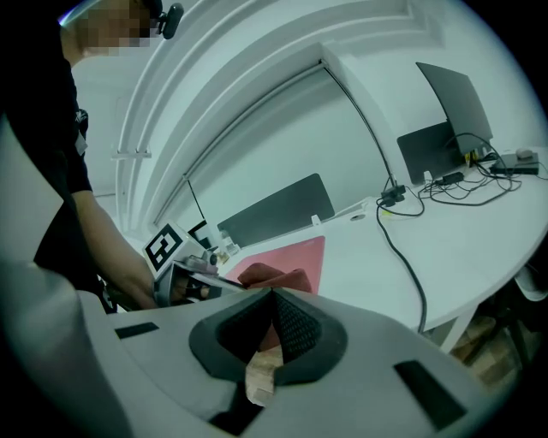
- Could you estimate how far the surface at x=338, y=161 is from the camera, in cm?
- ~77.6 centimetres
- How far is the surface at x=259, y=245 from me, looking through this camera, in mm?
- ~836 millimetres
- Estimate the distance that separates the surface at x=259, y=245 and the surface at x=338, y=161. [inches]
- ~30.6 inches
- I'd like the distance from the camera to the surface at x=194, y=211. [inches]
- ~59.4 inches
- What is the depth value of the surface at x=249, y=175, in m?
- ~1.071 metres
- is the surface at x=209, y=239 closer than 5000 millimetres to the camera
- yes
